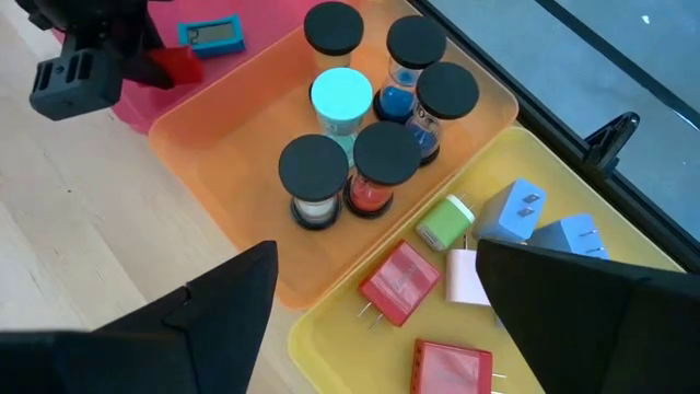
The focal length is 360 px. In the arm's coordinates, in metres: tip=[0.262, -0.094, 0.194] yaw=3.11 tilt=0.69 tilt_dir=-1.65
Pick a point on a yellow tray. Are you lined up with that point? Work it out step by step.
Yellow tray: at (328, 328)
Going straight down, the gripper lands at: (350, 295)
Gap right in the picture ~ -0.018 m
Gap up in the picture ~ -0.028 m
Picture right, in the arm's axes = (cos(yaw), sin(yaw)) = (cos(3.11), sin(3.11)) = (-1.000, 0.032)
Picture up, in the arm's axes = (-sin(yaw), cos(yaw)) = (-0.032, -1.000)
Move = gap right * picture right + gap up * picture up = -0.018 * (-1.000, 0.032) + (-0.028) * (-0.032, -1.000) = (0.019, 0.027) m
New position = tip + move = (0.262, -0.094) + (0.019, 0.027) = (0.281, -0.067) m
Distance to move = sqrt(0.019**2 + 0.027**2) = 0.033 m
Lined up (within 0.02 m)? 0.033 >= 0.02, so no
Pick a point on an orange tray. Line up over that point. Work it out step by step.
Orange tray: at (208, 142)
Going straight down, the gripper lands at: (350, 295)
Gap right in the picture ~ -0.134 m
Gap up in the picture ~ 0.137 m
Picture right, in the arm's axes = (cos(yaw), sin(yaw)) = (cos(3.11), sin(3.11)) = (-1.000, 0.032)
Picture up, in the arm's axes = (-sin(yaw), cos(yaw)) = (-0.032, -1.000)
Move = gap right * picture right + gap up * picture up = -0.134 * (-1.000, 0.032) + 0.137 * (-0.032, -1.000) = (0.130, -0.141) m
New position = tip + move = (0.262, -0.094) + (0.130, -0.141) = (0.392, -0.235) m
Distance to move = sqrt(0.130**2 + (-0.141)**2) = 0.192 m
Lined up before the move (within 0.02 m)? 0.192 >= 0.02, so no
